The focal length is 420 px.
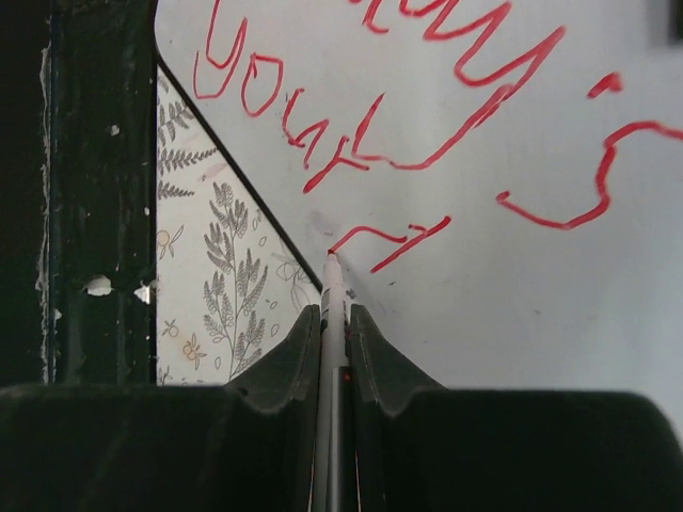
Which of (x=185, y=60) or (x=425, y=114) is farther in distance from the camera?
(x=185, y=60)

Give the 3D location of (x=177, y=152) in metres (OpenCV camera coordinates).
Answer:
(-0.092, -0.061, 0.233)

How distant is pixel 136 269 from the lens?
238mm

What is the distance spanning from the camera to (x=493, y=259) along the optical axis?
0.14m

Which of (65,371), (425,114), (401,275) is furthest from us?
(65,371)

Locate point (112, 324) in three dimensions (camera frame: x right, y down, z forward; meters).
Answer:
(-0.132, 0.037, 0.240)

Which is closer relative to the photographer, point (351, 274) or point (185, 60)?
point (351, 274)

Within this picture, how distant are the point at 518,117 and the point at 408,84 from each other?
0.04m

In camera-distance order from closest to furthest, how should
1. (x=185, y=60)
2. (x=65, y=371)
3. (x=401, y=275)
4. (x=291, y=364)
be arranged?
1. (x=291, y=364)
2. (x=401, y=275)
3. (x=185, y=60)
4. (x=65, y=371)

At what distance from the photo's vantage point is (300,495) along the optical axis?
7.2 centimetres

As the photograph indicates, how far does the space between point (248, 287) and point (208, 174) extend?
2.60 inches

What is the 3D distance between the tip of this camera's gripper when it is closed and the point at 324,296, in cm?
1.6

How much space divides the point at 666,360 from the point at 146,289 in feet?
0.77

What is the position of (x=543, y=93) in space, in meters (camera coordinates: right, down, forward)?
(0.055, -0.046, 0.114)

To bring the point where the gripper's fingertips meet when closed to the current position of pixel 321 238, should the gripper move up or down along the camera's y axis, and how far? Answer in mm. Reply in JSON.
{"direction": "up", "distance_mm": 29}

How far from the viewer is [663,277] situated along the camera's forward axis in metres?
0.11

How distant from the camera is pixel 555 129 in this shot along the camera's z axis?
0.12m

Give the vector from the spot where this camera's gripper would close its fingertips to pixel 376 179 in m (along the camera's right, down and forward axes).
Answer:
(0.015, -0.050, 0.013)

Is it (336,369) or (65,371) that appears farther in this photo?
(65,371)

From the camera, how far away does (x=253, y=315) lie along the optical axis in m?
0.23

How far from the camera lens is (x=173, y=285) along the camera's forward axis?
9.10 inches

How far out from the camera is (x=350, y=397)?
108 mm

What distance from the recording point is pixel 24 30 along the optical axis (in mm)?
248

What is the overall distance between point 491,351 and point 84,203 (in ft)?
0.77

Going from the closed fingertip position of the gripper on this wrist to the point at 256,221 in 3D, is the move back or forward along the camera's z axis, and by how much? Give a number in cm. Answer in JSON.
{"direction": "forward", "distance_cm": 7.6}

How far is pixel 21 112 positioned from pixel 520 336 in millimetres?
294

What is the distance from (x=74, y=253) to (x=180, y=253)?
6.9 centimetres
